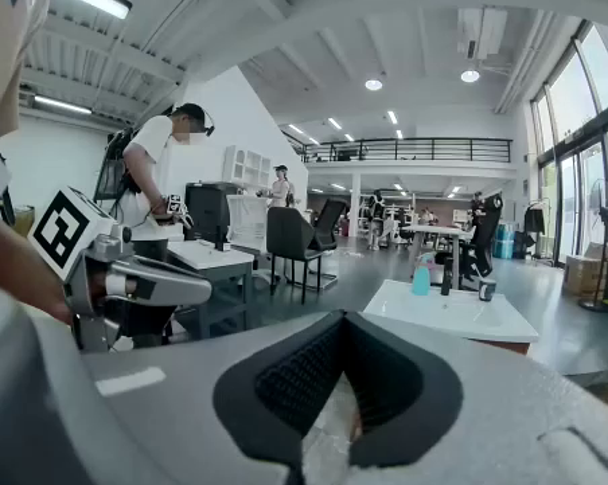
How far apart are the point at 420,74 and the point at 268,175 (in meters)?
5.78

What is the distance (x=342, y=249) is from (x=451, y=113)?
18.627 ft

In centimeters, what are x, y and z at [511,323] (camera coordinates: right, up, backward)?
(71.0, -31.9, -47.5)

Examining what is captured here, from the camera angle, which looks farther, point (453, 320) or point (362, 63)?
point (362, 63)

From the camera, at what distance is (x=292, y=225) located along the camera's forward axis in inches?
61.73

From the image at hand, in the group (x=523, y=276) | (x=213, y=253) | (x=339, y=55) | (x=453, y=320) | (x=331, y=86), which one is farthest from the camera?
(x=331, y=86)

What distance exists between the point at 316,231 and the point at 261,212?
575mm

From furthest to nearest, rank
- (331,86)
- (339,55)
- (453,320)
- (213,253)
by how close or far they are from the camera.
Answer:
1. (331,86)
2. (339,55)
3. (213,253)
4. (453,320)

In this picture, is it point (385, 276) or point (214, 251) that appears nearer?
point (214, 251)

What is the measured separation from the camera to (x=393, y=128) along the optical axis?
591.8 cm

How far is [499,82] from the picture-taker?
2.98 meters

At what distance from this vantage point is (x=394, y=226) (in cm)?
453.3

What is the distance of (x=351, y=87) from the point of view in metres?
5.82

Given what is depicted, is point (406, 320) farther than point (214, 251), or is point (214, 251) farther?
point (214, 251)

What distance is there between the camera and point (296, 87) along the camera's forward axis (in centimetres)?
644.8

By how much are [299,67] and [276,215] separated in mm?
6443

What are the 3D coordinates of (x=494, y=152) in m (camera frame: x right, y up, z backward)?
(5.541, 2.588, -3.984)

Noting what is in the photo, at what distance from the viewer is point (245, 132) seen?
3644 mm

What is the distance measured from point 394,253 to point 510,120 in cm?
579.2

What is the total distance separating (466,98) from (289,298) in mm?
7347

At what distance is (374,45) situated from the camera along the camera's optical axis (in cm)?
385.3

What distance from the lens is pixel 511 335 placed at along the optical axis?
0.41 m

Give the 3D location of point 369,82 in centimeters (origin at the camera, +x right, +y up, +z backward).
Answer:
(167.9, 451.6, -447.6)
